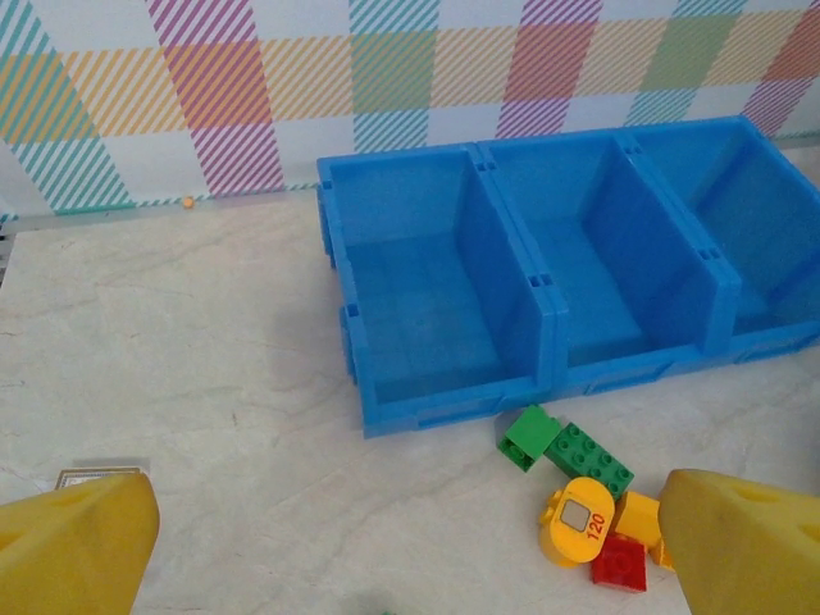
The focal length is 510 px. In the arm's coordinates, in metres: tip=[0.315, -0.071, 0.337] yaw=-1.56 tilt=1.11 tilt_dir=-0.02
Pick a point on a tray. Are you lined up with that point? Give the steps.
Tray: at (442, 320)
Where the gripper would land, going straight down: below the image
Error right in the image ≈ 0.058 m
Error up in the image ≈ 0.262 m
Image right, in the arm's axes = (cos(yaw), sin(yaw)) = (cos(-1.56), sin(-1.56)) = (0.011, -1.000)
Image up, in the arm's axes = (-sin(yaw), cos(yaw)) = (1.000, 0.011)
Move = error right × image right + error up × image up = 0.058 × (0.011, -1.000) + 0.262 × (1.000, 0.011) = (0.263, -0.055) m
Goal = tip + move = (0.315, -0.071) + (0.263, -0.055) = (0.578, -0.126) m
Length of the move = √(0.263² + (-0.055)²) = 0.269 m
Lined up (within 0.02 m)? 0.269 ≥ 0.02, so no
